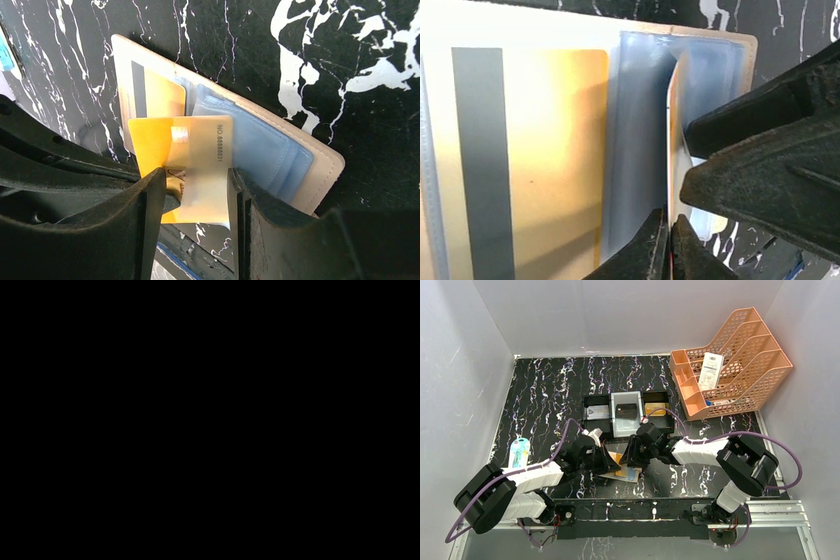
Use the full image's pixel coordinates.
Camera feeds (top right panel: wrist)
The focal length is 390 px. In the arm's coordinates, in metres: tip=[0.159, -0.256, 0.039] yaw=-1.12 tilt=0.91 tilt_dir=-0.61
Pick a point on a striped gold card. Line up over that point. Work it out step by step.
Striped gold card: at (531, 160)
Going straight down, the gripper lands at: (632, 203)
Error right in the picture ≈ -0.040 m
Error up in the picture ≈ 0.035 m
Picture right, in the arm's axes = (cos(yaw), sin(yaw)) = (cos(-1.12), sin(-1.12)) = (0.436, -0.900)
Picture up, in the arm's axes = (-sin(yaw), cos(yaw)) = (0.900, 0.436)
Move = error right × picture right + error up × picture up = -0.040 × (0.436, -0.900) + 0.035 × (0.900, 0.436) = (0.014, 0.051) m
Target = tip + move = (0.159, -0.256) + (0.014, 0.051) = (0.173, -0.205) m
Distance to move = √(0.014² + 0.051²) = 0.053 m
Lined up before moving (within 0.02 m)? 0.053 ≥ 0.02, so no
